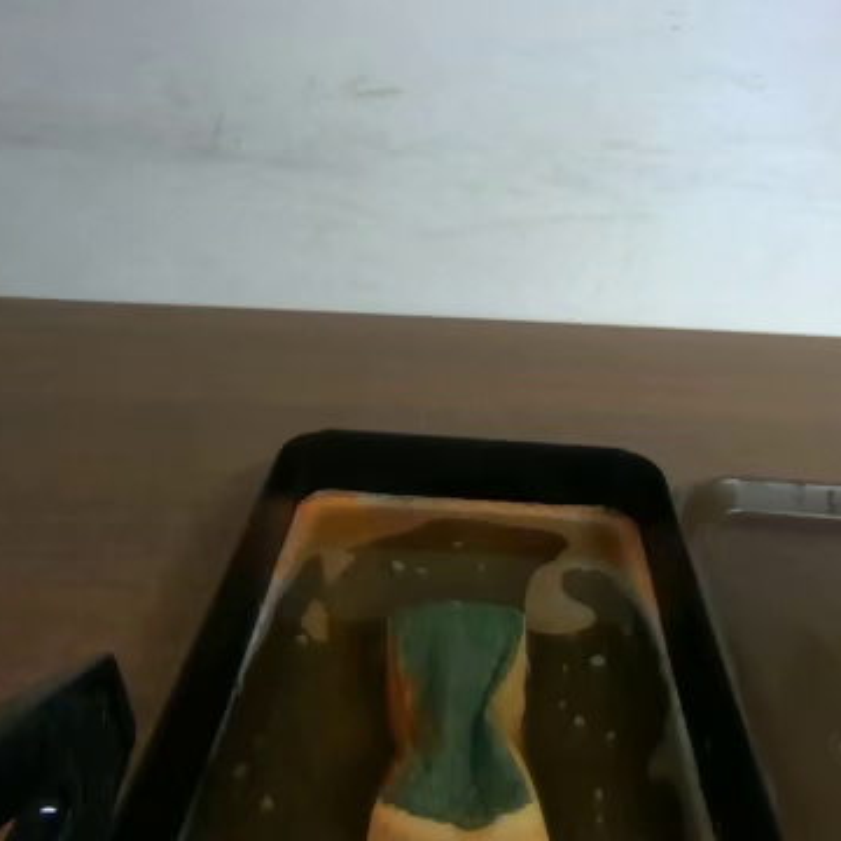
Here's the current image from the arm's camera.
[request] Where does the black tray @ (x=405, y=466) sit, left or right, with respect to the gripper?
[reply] Left.
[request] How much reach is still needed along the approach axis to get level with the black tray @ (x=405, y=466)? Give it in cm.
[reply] 27.1 centimeters.
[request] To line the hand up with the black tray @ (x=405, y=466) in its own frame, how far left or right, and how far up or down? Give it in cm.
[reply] Left by 5.3 centimeters, down by 12.1 centimeters.
